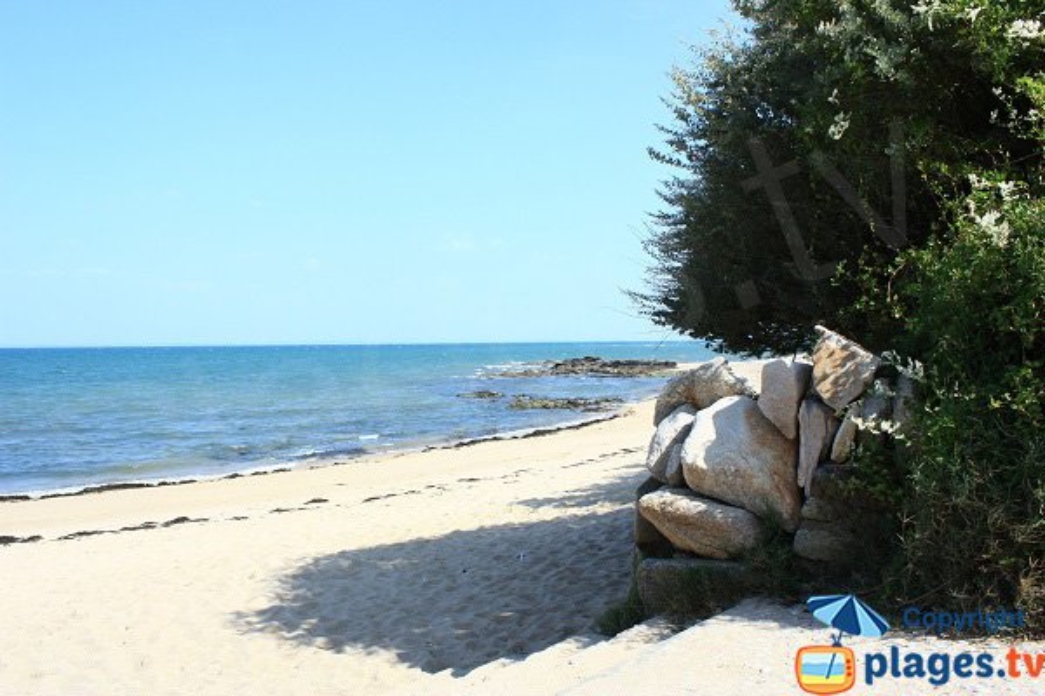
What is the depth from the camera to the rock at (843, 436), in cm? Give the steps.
Edge pixels: (850, 416), (838, 463)
True span across the view ≈ 32.4 cm
Apparent span = √((850 - 838)² + (463 - 416)²) = 49 px
Focal length ≈ 890 px
Depth = focal length · true span / apparent span = 890 · 32.4 / 49 = 588.5 cm
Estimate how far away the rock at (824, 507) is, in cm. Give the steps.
Edge pixels: (801, 509), (842, 513)
True span across the view ≈ 27.8 cm
Apparent span = √((842 - 801)² + (513 - 509)²) = 41 px
Depth = focal length · true span / apparent span = 890 · 27.8 / 41 = 603.5 cm
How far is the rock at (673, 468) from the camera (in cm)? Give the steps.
Edge pixels: (675, 444), (678, 487)
True span across the view ≈ 33.9 cm
Apparent span = √((678 - 675)² + (487 - 444)²) = 43 px
Depth = focal length · true span / apparent span = 890 · 33.9 / 43 = 701.7 cm
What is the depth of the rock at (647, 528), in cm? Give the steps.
Edge pixels: (635, 509), (668, 545)
True span across the view ≈ 38.3 cm
Apparent span = √((668 - 635)² + (545 - 509)²) = 49 px
Depth = focal length · true span / apparent span = 890 · 38.3 / 49 = 695.7 cm
